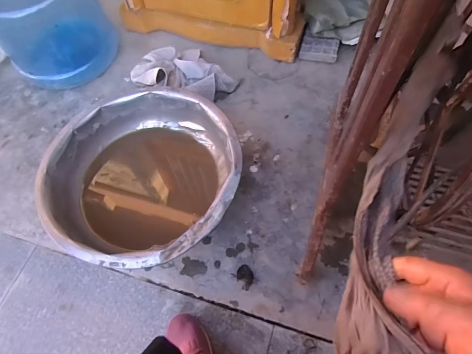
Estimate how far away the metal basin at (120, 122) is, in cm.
64.4
